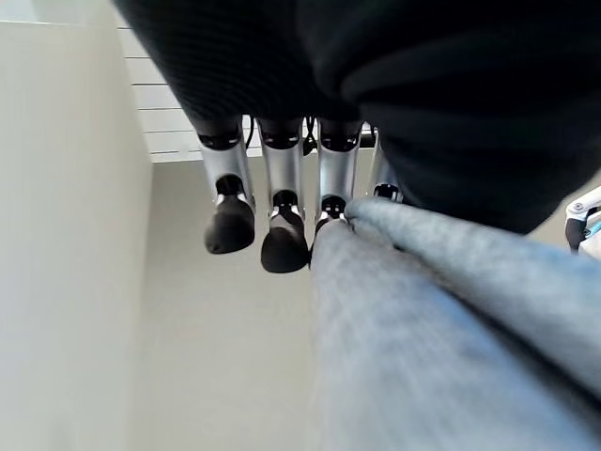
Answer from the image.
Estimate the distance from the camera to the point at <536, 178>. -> 64 mm.
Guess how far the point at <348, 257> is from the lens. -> 86 mm.
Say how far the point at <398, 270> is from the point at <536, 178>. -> 35 mm.
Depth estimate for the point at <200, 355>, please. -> 726 mm.
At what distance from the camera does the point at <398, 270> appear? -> 75 mm.
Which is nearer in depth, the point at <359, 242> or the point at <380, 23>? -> The point at <380, 23>.
